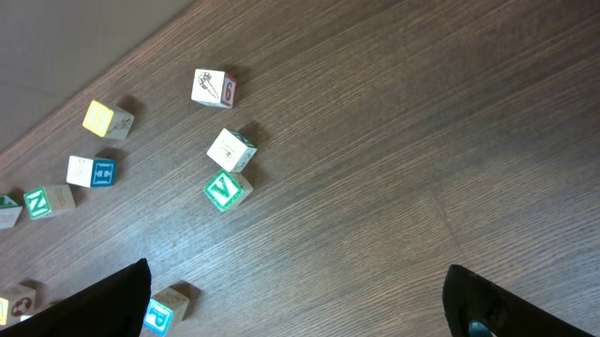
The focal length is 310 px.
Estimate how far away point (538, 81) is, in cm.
25.5
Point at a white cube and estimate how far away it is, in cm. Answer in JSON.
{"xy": [232, 150], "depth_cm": 27.8}
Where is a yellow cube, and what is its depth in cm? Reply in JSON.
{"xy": [108, 119], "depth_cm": 30.5}
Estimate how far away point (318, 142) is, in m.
0.293
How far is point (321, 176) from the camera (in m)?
0.293
